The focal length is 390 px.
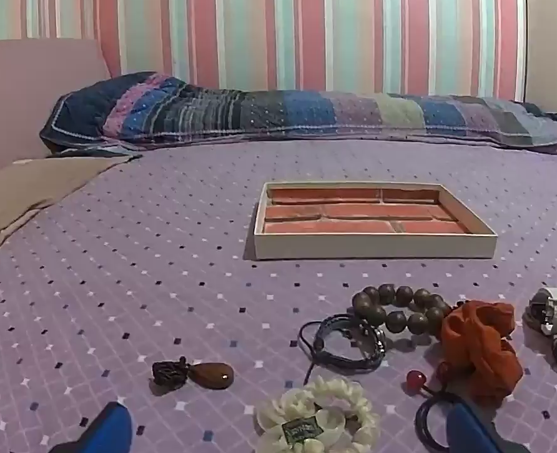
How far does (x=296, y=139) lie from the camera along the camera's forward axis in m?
1.287

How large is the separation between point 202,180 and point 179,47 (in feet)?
4.282

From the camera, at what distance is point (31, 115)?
3.956ft

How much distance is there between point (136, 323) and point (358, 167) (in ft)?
2.251

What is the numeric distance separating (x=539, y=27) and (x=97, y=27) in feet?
7.633

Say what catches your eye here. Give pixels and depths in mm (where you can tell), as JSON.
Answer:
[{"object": "patchwork pillow", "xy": [317, 114], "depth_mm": 1300}, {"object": "brown pendant", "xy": [195, 375], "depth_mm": 288}, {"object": "cream scrunchie", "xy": [317, 436], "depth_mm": 227}, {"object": "dark cord bracelet", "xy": [348, 345]}, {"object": "orange scrunchie", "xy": [483, 348], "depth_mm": 236}, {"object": "wooden bead bracelet", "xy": [401, 306]}]

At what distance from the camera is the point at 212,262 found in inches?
19.04

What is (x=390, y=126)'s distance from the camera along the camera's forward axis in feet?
4.215

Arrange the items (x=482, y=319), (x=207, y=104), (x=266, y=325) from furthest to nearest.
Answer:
(x=207, y=104)
(x=266, y=325)
(x=482, y=319)

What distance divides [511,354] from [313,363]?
16.0cm

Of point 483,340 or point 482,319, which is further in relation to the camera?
point 482,319

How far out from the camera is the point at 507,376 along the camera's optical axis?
0.736 feet

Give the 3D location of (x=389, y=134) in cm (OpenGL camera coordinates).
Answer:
(38.0, 32.8, -128.0)

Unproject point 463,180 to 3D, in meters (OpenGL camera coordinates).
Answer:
(0.432, 0.120, -0.832)

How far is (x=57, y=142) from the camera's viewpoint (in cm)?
129.2

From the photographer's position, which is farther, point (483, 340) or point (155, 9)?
point (155, 9)

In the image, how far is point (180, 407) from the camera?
0.262 metres

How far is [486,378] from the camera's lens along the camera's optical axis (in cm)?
23.1
